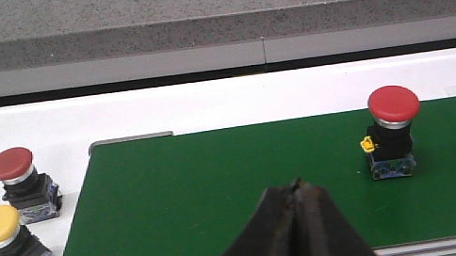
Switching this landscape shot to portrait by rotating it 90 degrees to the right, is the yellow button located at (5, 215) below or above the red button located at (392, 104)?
above
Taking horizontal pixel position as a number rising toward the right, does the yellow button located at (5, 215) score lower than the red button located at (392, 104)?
yes
